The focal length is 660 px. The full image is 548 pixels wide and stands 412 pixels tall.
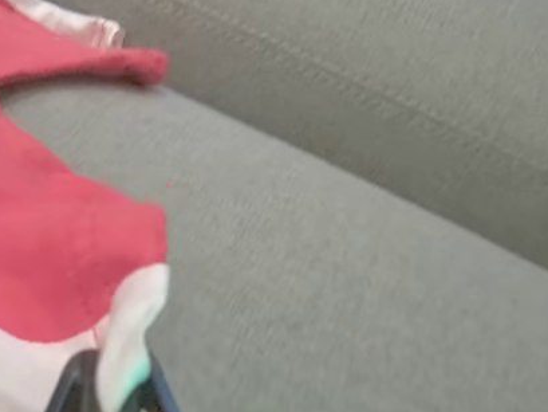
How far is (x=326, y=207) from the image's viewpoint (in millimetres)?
285

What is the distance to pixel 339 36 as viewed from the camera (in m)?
0.422

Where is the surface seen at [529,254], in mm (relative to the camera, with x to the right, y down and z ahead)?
(140, 30, 418)

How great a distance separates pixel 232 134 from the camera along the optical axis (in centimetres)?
30.3

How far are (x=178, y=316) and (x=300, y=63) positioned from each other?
0.787 ft

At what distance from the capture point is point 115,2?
41.8 centimetres

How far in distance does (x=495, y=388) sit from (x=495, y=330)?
1.14 inches

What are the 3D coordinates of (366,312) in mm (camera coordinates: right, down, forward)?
(32, 38, 247)

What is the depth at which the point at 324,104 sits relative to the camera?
0.417 m

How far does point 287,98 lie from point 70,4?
148 mm

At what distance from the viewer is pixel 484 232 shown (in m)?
0.419

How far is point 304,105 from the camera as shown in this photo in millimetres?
417

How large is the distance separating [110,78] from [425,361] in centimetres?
17.5

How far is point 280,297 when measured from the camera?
0.235 metres

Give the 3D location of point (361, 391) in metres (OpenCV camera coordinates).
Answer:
(0.028, 0.060, 0.220)

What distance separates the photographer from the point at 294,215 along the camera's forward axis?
273 millimetres
